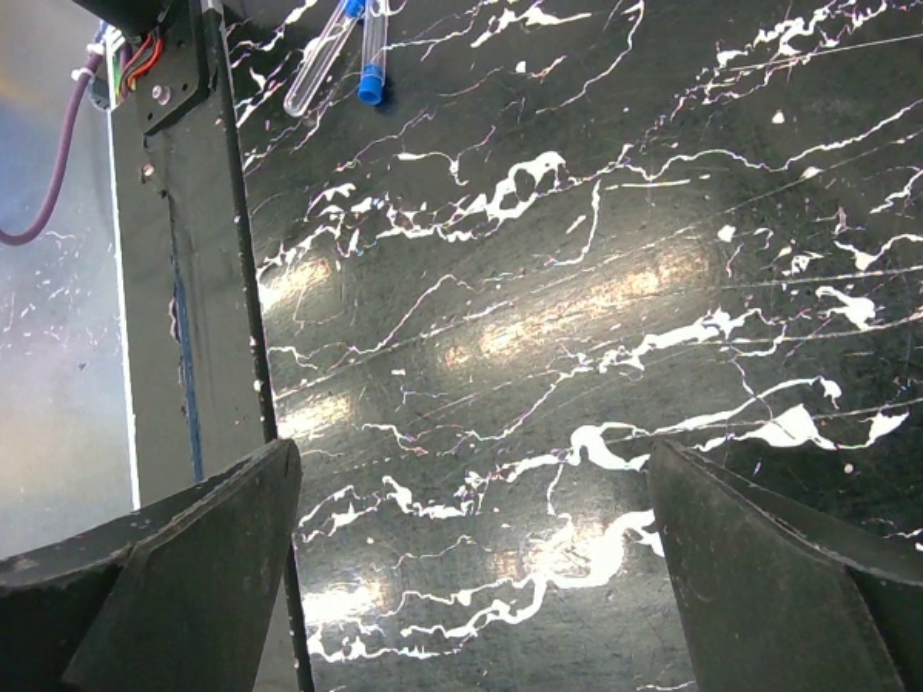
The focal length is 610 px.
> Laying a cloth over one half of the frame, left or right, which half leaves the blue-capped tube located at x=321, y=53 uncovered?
Right
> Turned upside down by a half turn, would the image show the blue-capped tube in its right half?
Yes
